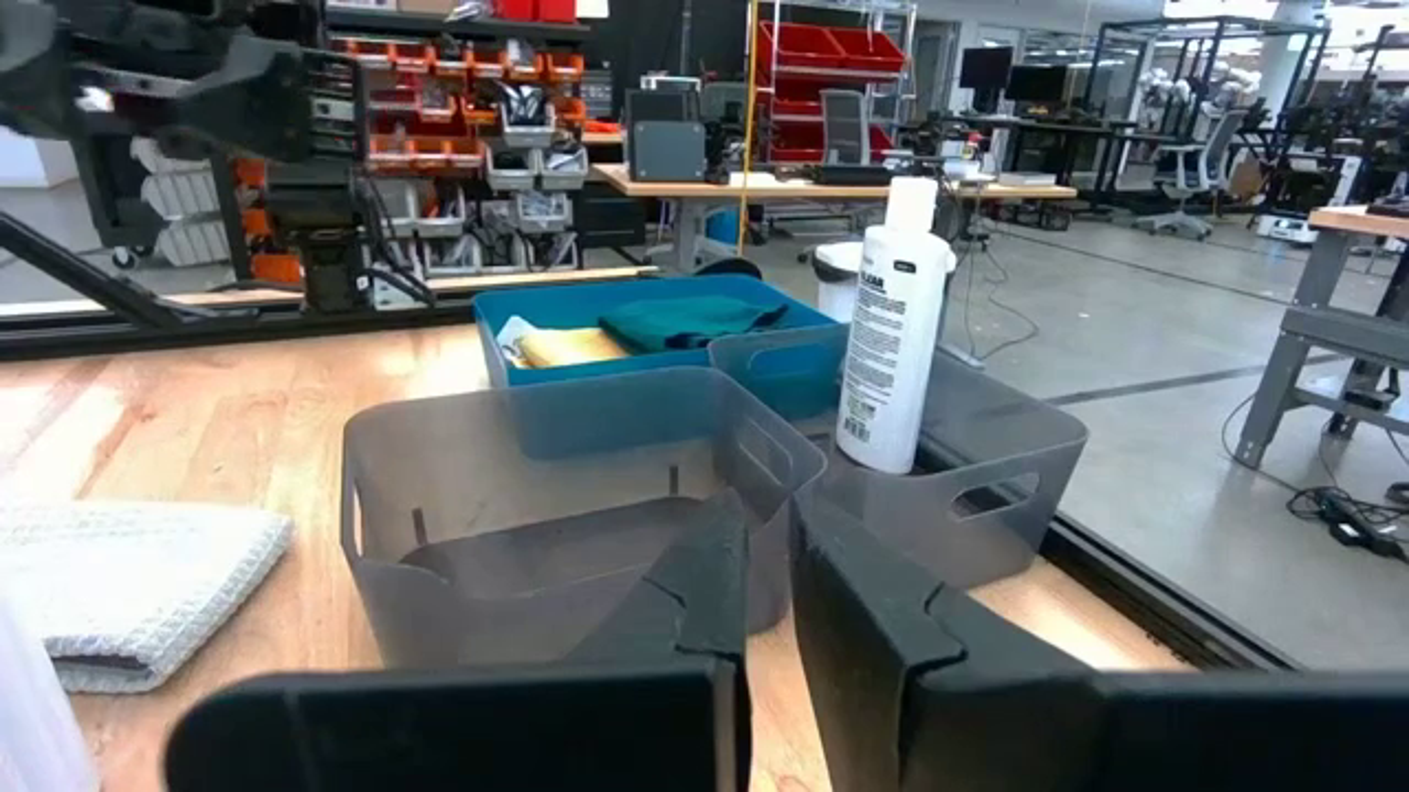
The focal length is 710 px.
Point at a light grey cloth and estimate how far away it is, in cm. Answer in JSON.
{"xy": [128, 575], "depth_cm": 31.4}
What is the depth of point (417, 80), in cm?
223.3
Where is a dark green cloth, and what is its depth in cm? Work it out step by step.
Pixel: (657, 326)
Edges: (607, 330), (782, 314)
Span in the image = √((782 - 607)² + (330 - 314)²) = 176 px
Physical span ≈ 14.2 cm
Depth = focal length · physical span / span in the image = 710 · 14.2 / 176 = 57.3 cm
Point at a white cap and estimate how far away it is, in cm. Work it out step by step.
Pixel: (912, 190)
Edges: (908, 230), (915, 176)
Span in the image = √((915 - 908)² + (230 - 176)²) = 54 px
Physical span ≈ 3.2 cm
Depth = focal length · physical span / span in the image = 710 · 3.2 / 54 = 42.1 cm
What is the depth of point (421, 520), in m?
0.368
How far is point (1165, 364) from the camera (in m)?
3.162
